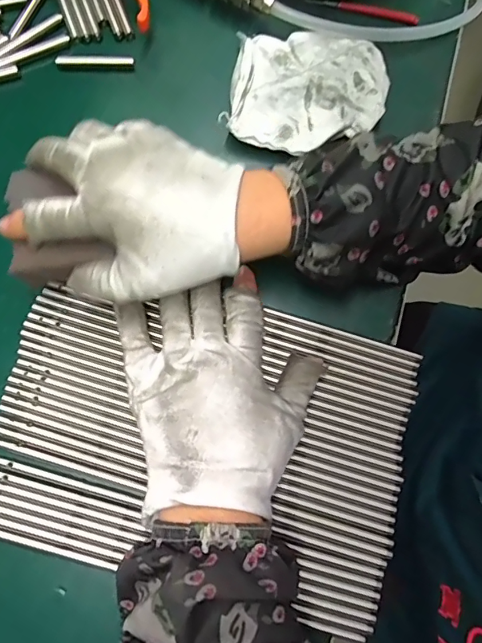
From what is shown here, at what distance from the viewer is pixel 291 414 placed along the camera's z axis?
0.872 ft

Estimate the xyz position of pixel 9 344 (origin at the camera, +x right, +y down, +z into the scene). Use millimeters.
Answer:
(-151, 14, 291)

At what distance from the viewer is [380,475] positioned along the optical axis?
11.33 inches

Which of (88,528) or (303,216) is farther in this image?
(88,528)

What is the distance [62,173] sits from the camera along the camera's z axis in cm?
24.7

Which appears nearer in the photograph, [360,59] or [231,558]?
[231,558]

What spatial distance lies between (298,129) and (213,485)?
0.237 metres

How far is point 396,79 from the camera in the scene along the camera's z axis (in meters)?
0.334

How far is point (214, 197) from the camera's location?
9.25 inches

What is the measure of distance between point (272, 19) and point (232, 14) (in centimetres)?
3.4

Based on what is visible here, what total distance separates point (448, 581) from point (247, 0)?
1.324ft

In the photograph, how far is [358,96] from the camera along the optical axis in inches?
12.40

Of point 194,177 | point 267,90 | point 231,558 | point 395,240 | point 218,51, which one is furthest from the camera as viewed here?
point 218,51

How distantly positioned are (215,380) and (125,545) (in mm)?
114

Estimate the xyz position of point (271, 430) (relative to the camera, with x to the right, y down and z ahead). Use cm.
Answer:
(1.7, 6.0, 25.7)

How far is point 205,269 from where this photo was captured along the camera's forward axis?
24.1 centimetres

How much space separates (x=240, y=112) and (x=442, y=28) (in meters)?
0.183

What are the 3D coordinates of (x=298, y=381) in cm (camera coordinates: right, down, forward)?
(3.4, 3.6, 27.5)

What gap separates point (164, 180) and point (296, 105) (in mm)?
139

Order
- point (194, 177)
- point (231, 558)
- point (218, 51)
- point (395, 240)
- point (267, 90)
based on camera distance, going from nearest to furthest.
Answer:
point (231, 558)
point (194, 177)
point (395, 240)
point (267, 90)
point (218, 51)

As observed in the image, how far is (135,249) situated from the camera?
23.3 cm

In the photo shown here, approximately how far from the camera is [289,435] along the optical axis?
0.861 ft

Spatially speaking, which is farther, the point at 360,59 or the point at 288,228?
the point at 360,59
